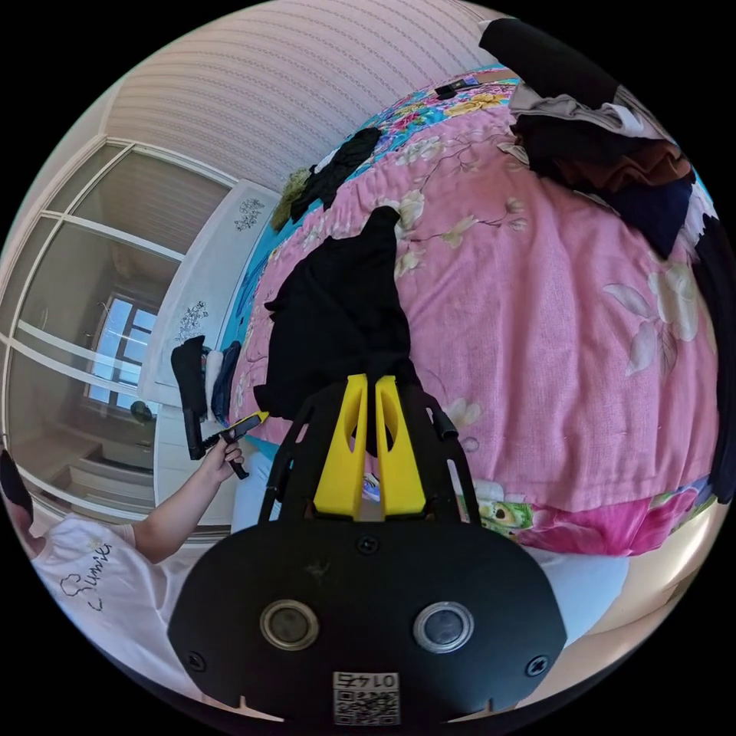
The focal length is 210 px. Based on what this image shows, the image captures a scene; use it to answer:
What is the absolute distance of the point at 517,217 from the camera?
157 millimetres

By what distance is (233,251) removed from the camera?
113.4cm

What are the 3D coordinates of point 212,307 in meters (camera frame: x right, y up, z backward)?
(-0.952, 0.413, -1.058)

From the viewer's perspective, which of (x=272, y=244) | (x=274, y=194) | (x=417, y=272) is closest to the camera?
(x=417, y=272)

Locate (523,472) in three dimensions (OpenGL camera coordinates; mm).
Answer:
(122, -77, -134)

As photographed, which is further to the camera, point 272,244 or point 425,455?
point 272,244

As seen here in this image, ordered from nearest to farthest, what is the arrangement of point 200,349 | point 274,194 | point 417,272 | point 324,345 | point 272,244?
point 417,272 → point 324,345 → point 200,349 → point 272,244 → point 274,194

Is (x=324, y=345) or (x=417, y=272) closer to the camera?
(x=417, y=272)

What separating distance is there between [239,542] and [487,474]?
18.0 cm

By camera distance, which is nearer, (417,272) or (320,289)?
(417,272)

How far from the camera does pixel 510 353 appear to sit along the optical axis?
0.508 ft

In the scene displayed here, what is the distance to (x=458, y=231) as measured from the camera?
0.21 meters

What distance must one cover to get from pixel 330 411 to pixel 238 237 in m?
1.71

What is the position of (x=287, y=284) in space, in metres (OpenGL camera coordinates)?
(-0.205, 0.229, -0.485)

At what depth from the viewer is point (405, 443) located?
78 millimetres

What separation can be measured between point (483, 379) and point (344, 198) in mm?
590

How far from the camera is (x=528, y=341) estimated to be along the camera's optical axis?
0.470 feet

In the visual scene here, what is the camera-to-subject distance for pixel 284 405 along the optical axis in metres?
0.39

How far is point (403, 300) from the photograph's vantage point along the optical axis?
0.830ft

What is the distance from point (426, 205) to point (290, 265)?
0.48 metres

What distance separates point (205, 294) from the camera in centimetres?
102.6

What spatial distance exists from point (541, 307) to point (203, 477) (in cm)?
66.0

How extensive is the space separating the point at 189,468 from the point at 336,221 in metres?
1.50
